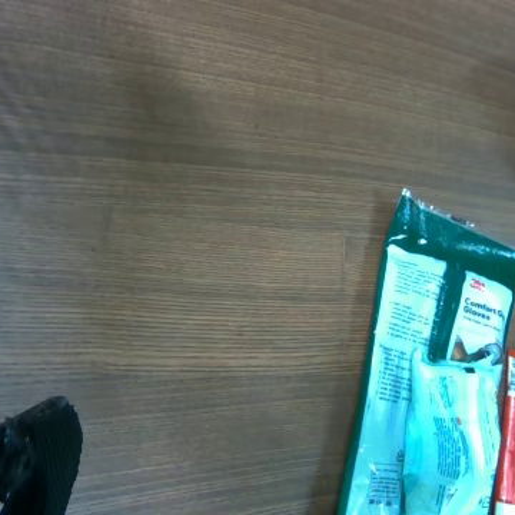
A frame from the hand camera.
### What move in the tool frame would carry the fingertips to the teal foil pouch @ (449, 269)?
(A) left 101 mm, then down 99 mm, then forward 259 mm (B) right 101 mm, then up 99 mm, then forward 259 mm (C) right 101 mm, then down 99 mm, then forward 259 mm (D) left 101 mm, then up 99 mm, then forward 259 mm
(C) right 101 mm, then down 99 mm, then forward 259 mm

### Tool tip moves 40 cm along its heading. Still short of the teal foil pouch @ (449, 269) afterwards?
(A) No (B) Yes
(A) No

